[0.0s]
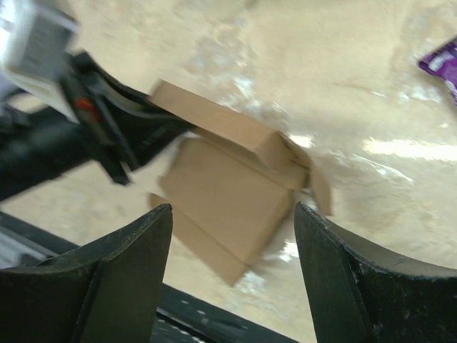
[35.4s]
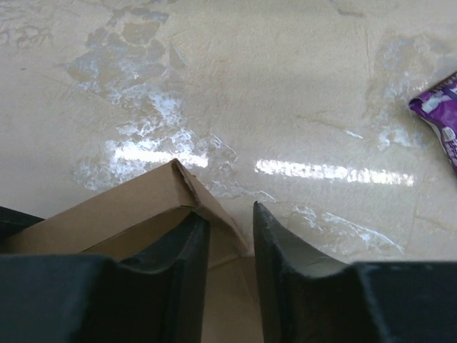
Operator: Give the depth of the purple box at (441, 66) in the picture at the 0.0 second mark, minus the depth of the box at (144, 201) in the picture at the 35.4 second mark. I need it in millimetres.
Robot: 85
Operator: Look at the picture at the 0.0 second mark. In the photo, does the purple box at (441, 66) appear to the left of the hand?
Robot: no
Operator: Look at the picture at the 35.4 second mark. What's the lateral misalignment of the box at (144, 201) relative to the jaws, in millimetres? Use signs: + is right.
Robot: -34
